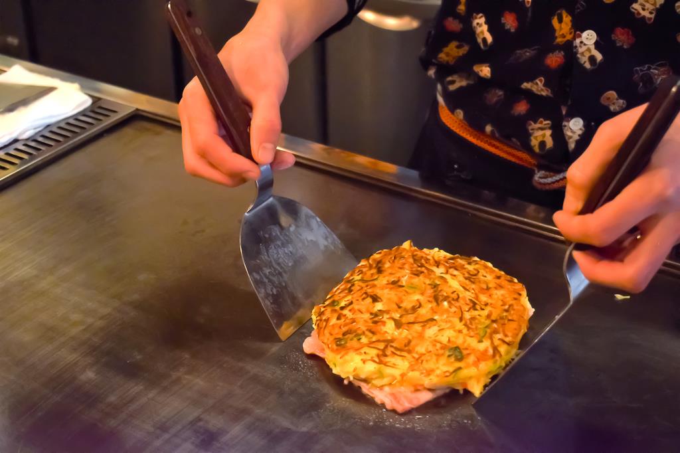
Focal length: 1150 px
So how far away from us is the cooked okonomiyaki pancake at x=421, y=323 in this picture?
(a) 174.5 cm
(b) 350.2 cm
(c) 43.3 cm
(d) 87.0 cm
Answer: d
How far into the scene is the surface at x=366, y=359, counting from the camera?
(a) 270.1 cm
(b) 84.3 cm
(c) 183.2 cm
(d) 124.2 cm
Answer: b
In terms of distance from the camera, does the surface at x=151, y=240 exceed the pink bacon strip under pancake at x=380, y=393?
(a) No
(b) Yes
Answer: b
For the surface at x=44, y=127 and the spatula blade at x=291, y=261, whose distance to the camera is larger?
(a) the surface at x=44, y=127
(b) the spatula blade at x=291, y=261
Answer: a
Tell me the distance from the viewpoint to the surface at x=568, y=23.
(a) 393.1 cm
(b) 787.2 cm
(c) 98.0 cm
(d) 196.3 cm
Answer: c
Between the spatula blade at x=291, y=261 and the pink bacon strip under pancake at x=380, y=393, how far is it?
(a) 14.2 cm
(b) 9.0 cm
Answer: a
